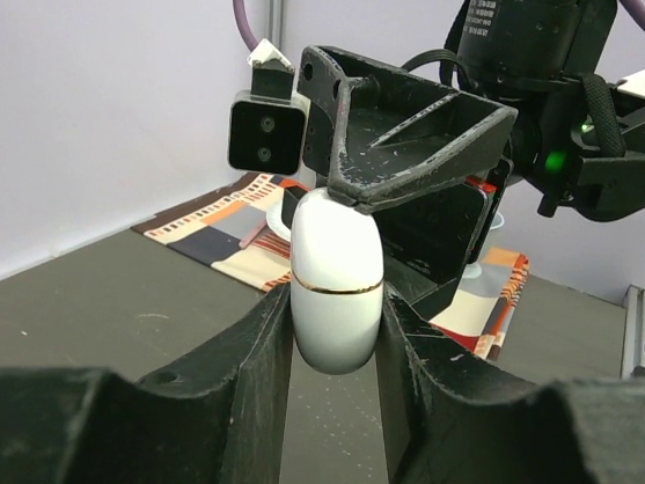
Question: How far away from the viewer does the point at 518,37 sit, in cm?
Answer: Close to 21.9 cm.

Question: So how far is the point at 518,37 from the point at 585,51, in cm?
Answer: Somewhere around 4.2 cm.

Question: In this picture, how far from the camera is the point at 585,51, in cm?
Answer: About 23.0 cm from the camera.

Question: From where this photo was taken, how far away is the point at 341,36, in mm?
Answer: 818 mm from the camera.

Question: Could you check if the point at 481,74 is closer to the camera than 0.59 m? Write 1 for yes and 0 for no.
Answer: 1

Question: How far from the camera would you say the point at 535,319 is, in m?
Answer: Its depth is about 0.621 m.

